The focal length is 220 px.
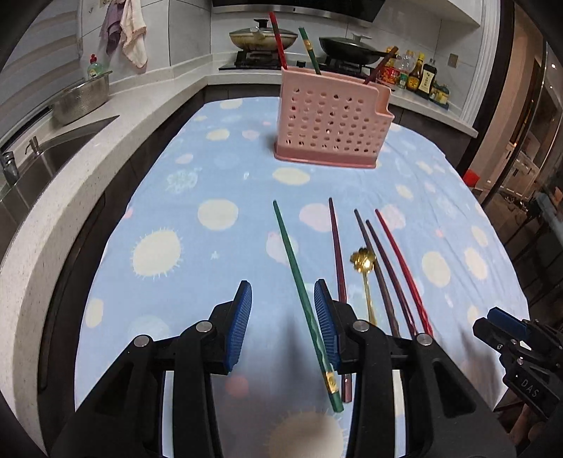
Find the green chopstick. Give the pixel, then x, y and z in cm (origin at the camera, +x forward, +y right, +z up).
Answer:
(299, 282), at (20.1, 1.7, -5.1)

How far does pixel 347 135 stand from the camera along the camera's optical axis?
301mm

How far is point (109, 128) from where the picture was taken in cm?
29.5

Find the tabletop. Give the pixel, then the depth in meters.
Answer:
[218, 211], 0.251 meters

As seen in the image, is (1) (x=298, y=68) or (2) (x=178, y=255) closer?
(2) (x=178, y=255)

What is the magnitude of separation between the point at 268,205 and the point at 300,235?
5.8 cm

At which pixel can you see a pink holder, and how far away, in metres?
(331, 120), 0.282 metres

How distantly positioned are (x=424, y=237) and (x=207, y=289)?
0.284 metres

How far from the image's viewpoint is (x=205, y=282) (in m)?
0.193

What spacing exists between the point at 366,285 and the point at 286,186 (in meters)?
0.164

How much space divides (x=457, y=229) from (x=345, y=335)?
0.341m

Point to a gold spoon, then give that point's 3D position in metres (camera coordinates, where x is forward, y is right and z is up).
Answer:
(364, 268), at (0.215, 0.087, -0.042)

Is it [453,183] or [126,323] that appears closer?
[126,323]

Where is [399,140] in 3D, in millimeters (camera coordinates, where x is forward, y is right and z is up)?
(469, 303, 229)

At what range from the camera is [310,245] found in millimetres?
232

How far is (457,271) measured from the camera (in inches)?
8.81

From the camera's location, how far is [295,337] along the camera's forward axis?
0.551ft

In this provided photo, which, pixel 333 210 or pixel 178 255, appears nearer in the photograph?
pixel 178 255

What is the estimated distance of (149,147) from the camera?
362 millimetres

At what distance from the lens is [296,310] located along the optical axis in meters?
0.185

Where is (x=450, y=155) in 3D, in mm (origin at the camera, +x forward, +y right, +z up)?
(852, 900, 392)
